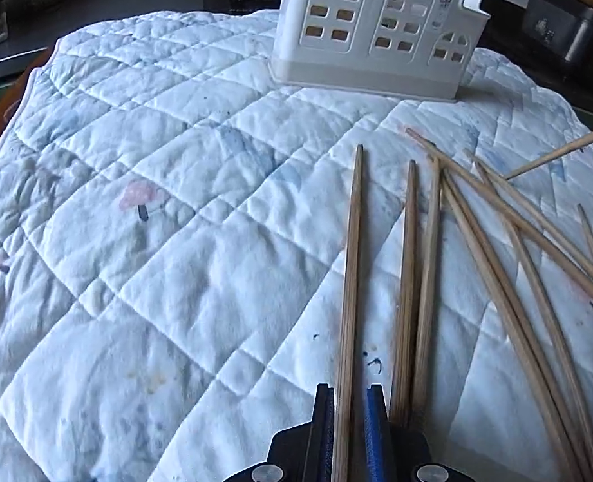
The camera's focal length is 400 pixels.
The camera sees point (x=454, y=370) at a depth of 15.7cm.
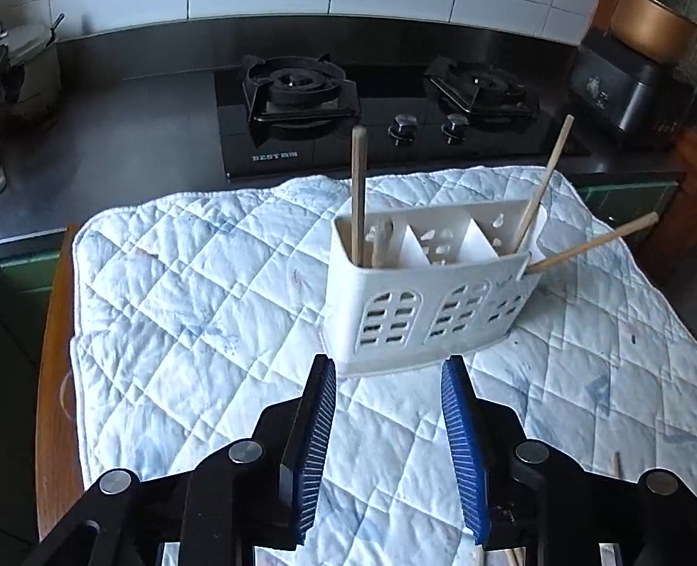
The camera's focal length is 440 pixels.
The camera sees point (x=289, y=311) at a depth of 43.9cm.
